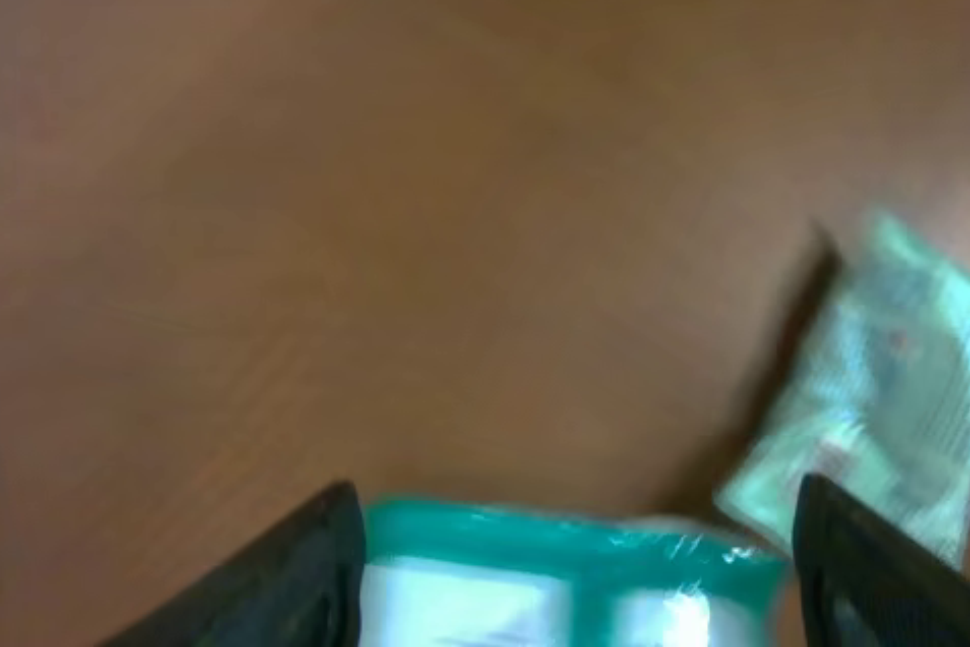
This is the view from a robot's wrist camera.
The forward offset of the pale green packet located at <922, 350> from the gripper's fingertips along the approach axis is 11.7 cm.
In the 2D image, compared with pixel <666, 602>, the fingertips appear higher.
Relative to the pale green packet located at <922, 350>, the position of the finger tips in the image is lower.
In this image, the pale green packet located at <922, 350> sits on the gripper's right.
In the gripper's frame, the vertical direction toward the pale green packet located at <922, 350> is down.
